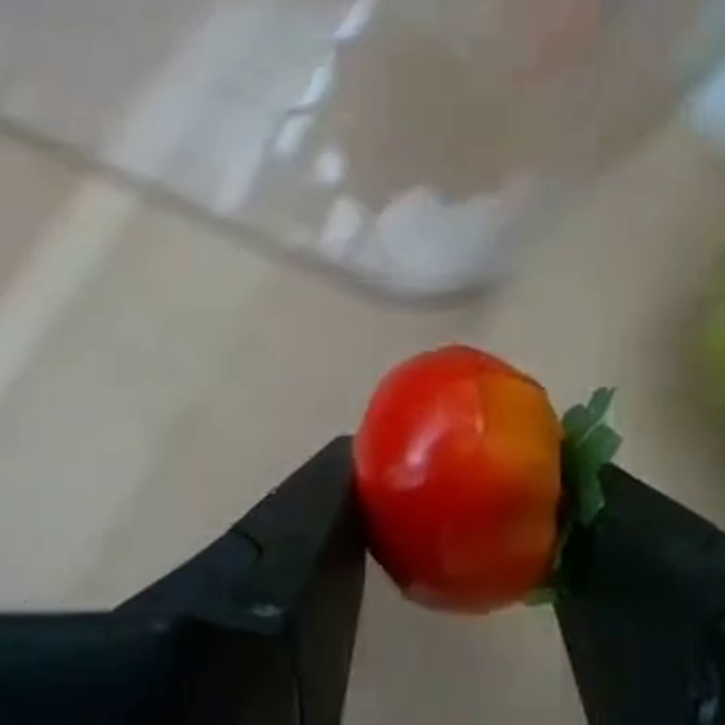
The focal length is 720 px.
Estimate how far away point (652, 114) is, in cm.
18.4
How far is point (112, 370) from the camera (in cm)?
14.2
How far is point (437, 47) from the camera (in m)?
0.182
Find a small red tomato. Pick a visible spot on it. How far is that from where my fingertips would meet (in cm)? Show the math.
Where the fingertips would meet: at (456, 459), depth ≈ 11.0 cm
Small red tomato: at (454, 477), depth ≈ 8.0 cm
Ahead = object depth - fingertip depth = 8.0 - 11.0 = -3.0 cm
Right of the fingertips ≈ -0.3 cm
Down from the fingertips ≈ -0.3 cm
Straight-line distance = √(ahead² + right² + down²) = √((-3.0)² + (-0.3)² + (-0.3)²) = 3.0 cm
